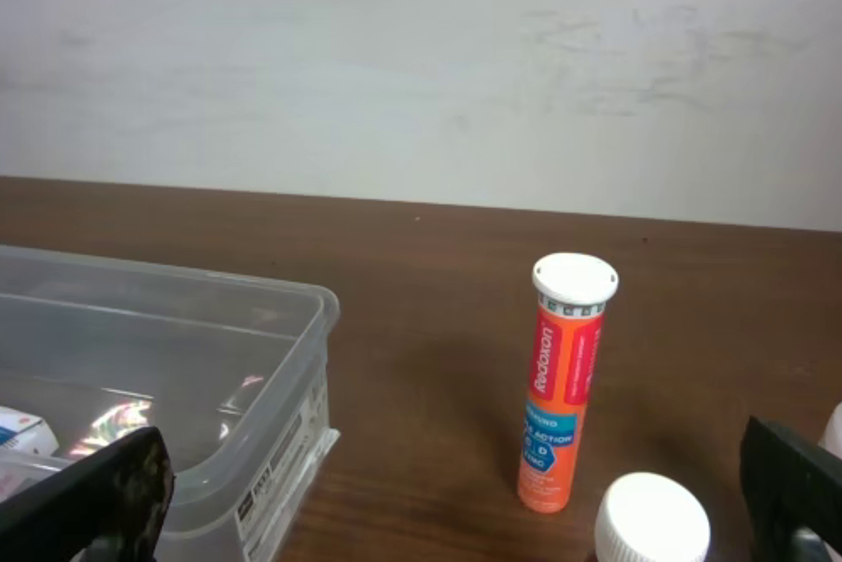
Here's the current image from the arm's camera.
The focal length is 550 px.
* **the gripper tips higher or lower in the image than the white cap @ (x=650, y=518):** Higher.
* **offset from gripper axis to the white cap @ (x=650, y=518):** Right 6 cm / down 6 cm.
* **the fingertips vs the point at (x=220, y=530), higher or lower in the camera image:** Higher.
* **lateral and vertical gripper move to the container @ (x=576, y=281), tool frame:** Right 6 cm / down 3 cm.
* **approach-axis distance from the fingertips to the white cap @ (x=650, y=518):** 4 cm.
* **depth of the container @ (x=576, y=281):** 22 cm.
